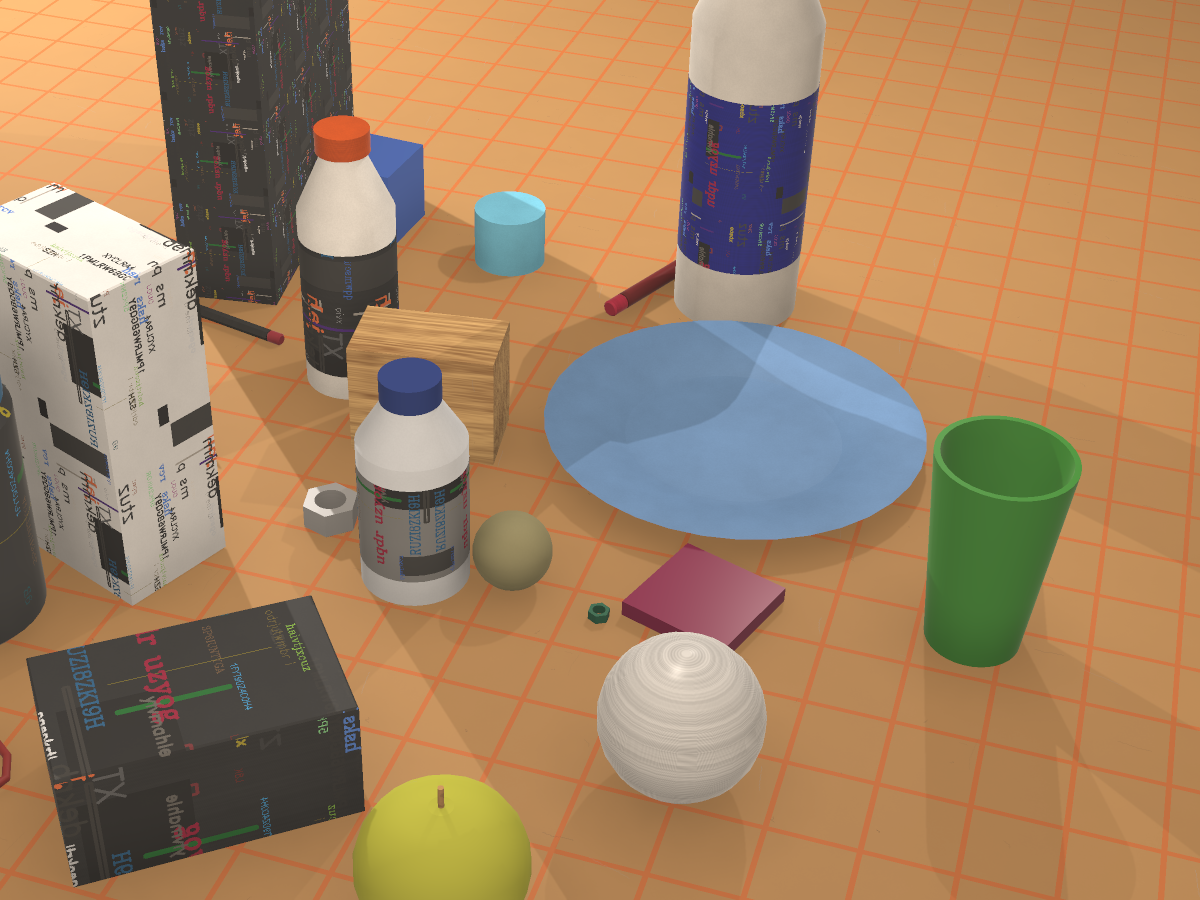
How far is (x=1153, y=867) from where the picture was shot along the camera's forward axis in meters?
0.787

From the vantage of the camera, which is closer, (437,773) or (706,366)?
(437,773)

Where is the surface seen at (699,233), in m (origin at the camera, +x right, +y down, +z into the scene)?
(0.059, -0.129, 1.100)

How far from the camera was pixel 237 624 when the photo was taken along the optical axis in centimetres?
80.0

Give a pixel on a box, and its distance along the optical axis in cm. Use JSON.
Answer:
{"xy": [197, 737], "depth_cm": 74.4}

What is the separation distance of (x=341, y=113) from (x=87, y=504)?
1.438 feet

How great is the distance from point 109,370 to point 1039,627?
1.515 feet

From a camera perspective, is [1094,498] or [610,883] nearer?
[610,883]

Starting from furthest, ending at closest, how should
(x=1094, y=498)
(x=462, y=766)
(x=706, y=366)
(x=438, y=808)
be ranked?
(x=706, y=366) > (x=1094, y=498) > (x=462, y=766) > (x=438, y=808)

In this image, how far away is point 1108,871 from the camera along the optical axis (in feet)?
2.574

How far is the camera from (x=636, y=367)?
1.072 meters

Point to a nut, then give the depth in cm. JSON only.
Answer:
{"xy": [596, 610], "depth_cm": 90.8}

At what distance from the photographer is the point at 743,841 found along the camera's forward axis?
0.791 m

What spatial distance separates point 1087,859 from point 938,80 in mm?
799

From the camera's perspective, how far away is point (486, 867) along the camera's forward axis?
70.4cm

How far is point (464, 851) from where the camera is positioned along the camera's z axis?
27.65 inches

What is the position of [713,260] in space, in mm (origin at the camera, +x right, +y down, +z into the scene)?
(68, -113, 1103)

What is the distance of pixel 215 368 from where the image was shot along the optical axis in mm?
1074

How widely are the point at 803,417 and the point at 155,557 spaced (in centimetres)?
37.0
